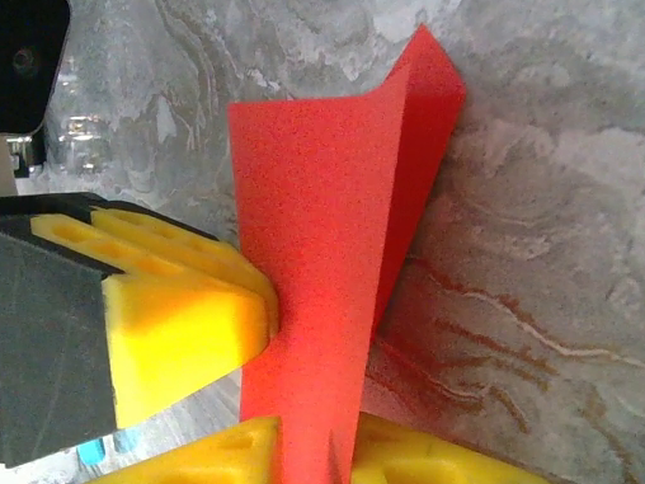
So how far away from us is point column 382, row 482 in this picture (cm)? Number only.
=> 6.6
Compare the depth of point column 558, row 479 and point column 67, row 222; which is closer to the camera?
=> point column 558, row 479
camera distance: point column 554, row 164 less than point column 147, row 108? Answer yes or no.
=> Yes
